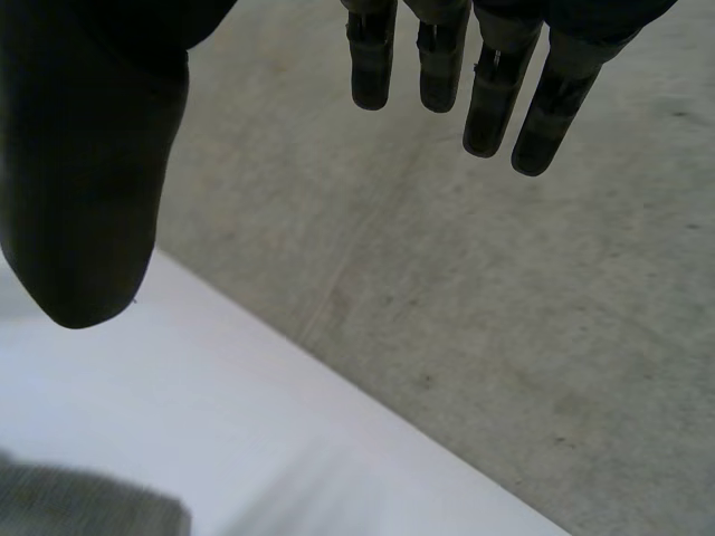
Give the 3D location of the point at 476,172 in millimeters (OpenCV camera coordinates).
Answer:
(181, -135, 649)

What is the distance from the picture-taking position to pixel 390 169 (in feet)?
2.268

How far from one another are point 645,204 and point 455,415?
397 mm

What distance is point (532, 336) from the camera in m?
0.628

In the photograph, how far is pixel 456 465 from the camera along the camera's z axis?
0.643 meters

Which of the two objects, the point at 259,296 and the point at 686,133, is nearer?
the point at 686,133

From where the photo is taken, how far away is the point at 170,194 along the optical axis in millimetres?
834

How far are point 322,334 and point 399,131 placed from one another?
0.351 m

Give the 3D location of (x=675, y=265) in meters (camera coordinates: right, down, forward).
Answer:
(0.419, 0.001, 0.568)

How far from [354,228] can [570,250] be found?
0.319 meters

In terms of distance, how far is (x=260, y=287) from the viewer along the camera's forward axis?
77.2 centimetres

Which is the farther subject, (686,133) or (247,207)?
(247,207)

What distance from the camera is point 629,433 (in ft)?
1.933

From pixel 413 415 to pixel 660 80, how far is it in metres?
0.579

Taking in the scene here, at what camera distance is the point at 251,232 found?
0.775m

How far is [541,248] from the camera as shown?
0.621 meters

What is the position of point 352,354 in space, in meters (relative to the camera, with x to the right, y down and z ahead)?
(-0.002, 0.147, 0.720)

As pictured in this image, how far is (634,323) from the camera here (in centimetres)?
58.5

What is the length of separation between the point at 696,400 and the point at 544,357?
0.613 ft

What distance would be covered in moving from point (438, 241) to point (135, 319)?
17.83 inches
